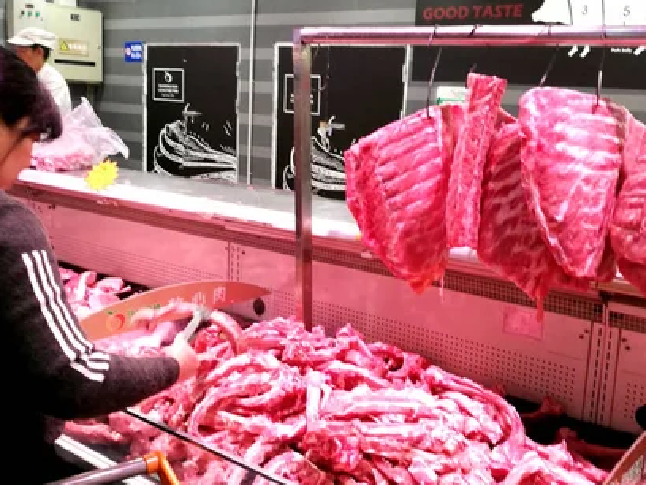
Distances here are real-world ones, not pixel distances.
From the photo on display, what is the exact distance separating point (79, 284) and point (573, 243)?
2438 millimetres

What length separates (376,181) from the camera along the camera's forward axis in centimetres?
213

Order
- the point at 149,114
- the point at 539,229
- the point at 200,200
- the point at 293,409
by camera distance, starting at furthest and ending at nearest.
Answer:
the point at 149,114 > the point at 200,200 > the point at 293,409 > the point at 539,229

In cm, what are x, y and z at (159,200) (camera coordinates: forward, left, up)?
(317, 71, 18)

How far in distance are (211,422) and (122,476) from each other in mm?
654

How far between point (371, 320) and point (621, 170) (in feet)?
3.67

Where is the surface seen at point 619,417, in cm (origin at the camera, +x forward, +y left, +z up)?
(204, -87, -51)

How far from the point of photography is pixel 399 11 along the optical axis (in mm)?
6411

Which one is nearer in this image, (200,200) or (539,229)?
(539,229)

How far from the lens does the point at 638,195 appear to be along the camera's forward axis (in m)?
1.66

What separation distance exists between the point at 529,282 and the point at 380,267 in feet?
2.34

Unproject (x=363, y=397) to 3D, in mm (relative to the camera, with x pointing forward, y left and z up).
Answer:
(2102, -119, -454)

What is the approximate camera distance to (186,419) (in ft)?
7.25

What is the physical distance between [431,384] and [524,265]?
56 centimetres

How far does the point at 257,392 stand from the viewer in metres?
2.19

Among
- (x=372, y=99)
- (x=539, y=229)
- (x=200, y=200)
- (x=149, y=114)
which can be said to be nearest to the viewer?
(x=539, y=229)

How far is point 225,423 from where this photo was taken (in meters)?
2.12

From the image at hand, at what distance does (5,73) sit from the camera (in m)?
1.60

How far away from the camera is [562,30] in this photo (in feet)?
5.55

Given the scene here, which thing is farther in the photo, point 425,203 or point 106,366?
point 425,203

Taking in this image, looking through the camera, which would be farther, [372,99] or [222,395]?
[372,99]

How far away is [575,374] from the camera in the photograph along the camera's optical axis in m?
2.11

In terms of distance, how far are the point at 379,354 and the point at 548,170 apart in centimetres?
95
